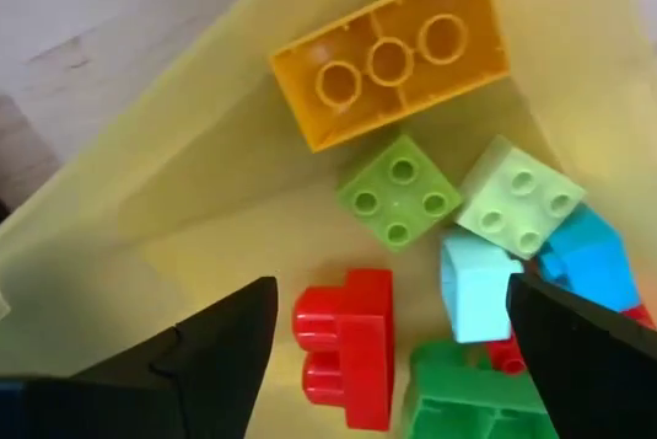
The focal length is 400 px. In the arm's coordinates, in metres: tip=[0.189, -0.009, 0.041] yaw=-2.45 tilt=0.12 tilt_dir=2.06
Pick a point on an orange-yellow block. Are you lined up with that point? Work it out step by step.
Orange-yellow block: at (391, 69)
Spot straight below the gripper: (389, 237)
Gap right in the image ≈ -0.002 m
Gap up in the image ≈ 0.055 m
Image right, in the arm's axes = (cos(yaw), sin(yaw)) = (cos(-2.45), sin(-2.45)) = (-0.770, -0.638)
Image up, in the arm's axes = (-sin(yaw), cos(yaw)) = (0.638, -0.770)
Move = gap right × image right + gap up × image up = -0.002 × (-0.770, -0.638) + 0.055 × (0.638, -0.770) = (0.037, -0.041) m
New position = tip + move = (0.189, -0.009) + (0.037, -0.041) = (0.226, -0.050) m
Length of the move = √(0.037² + (-0.041)²) = 0.055 m
Lined up (within 0.02 m)? 0.055 ≥ 0.02, so no
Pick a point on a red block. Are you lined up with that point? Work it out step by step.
Red block: at (344, 326)
Spot straight below the gripper: (389, 237)
Gap right in the image ≈ -0.016 m
Gap up in the image ≈ -0.030 m
Image right, in the arm's axes = (cos(yaw), sin(yaw)) = (cos(-2.45), sin(-2.45)) = (-0.770, -0.638)
Image up, in the arm's axes = (-sin(yaw), cos(yaw)) = (0.638, -0.770)
Move = gap right × image right + gap up × image up = -0.016 × (-0.770, -0.638) + (-0.030) × (0.638, -0.770) = (-0.007, 0.033) m
New position = tip + move = (0.189, -0.009) + (-0.007, 0.033) = (0.182, 0.024) m
Length of the move = √((-0.007)² + 0.033²) = 0.034 m
Lined up (within 0.02 m)? 0.034 ≥ 0.02, so no
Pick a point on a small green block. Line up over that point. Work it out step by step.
Small green block: at (469, 402)
Spot straight below the gripper: (389, 237)
Gap right in the image ≈ 0.031 m
Gap up in the image ≈ -0.061 m
Image right, in the arm's axes = (cos(yaw), sin(yaw)) = (cos(-2.45), sin(-2.45)) = (-0.770, -0.638)
Image up, in the arm's axes = (-sin(yaw), cos(yaw)) = (0.638, -0.770)
Move = gap right × image right + gap up × image up = 0.031 × (-0.770, -0.638) + (-0.061) × (0.638, -0.770) = (-0.063, 0.027) m
New position = tip + move = (0.189, -0.009) + (-0.063, 0.027) = (0.126, 0.018) m
Length of the move = √((-0.063)² + 0.027²) = 0.069 m
Lined up already (within 0.02 m)? 0.069 ≥ 0.02, so no
